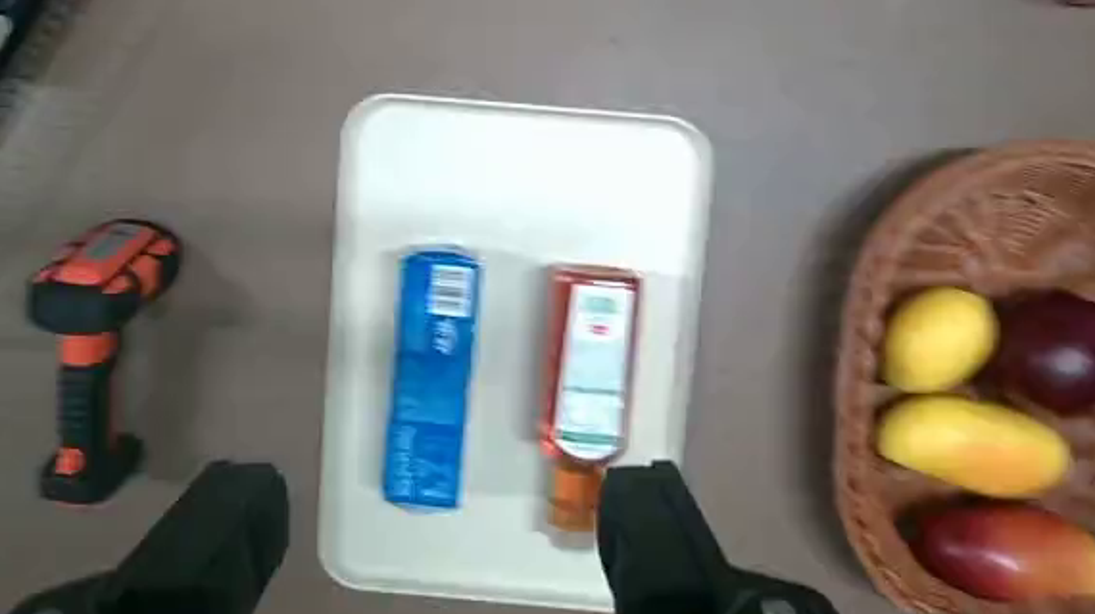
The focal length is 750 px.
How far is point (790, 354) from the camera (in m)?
0.54
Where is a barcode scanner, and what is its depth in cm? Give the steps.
Location: (93, 357)
Edges: (57, 499), (116, 220)
Apparent size = √((116 − 57)² + (499 − 220)²) = 285 px
Real size ≈ 19.1 cm
Distance from the camera = focal length × real size ÷ apparent size = 750 × 19.1 ÷ 285 = 50.3 cm
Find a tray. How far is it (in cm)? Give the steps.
Location: (348, 354)
Edges: (489, 601), (531, 106)
Apparent size = √((531 − 489)² + (601 − 106)²) = 497 px
Real size ≈ 37.8 cm
Distance from the camera = focal length × real size ÷ apparent size = 750 × 37.8 ÷ 497 = 57.0 cm
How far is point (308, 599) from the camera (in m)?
0.58
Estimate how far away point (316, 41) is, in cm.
53.6
